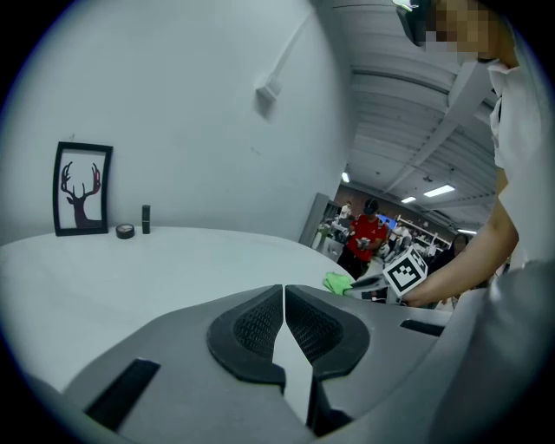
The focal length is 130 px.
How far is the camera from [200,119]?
29.7cm

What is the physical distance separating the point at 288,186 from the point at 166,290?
0.808 meters

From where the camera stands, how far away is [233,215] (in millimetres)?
576

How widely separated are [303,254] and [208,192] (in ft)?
1.394

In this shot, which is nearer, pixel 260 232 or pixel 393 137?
pixel 260 232

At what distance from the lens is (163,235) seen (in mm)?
289

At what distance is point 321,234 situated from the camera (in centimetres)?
143.8

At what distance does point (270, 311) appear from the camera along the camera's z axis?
0.086 metres

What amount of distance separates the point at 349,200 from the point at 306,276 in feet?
14.978

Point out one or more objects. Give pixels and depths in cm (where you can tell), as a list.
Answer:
- tabletop [130,269]
- cloth [339,282]: 32.2 cm

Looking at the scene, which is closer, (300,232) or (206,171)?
(206,171)

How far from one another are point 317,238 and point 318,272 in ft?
3.518

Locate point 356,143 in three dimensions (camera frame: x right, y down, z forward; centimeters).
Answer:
(171.0, -181.8, 248.7)

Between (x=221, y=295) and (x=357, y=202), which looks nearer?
(x=221, y=295)

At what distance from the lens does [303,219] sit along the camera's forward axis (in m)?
1.313

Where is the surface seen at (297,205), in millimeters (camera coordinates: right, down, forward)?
(127, -143, 1070)

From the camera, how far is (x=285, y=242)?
1.843ft

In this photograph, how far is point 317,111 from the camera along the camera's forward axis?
0.745 meters
